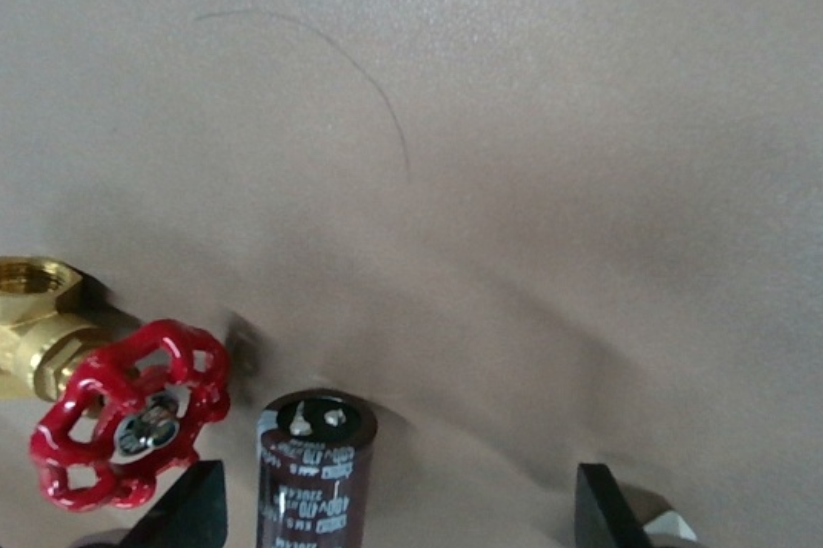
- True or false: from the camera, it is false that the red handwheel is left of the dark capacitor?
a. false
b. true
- a
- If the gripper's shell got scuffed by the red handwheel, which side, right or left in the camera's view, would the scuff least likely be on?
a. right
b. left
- a
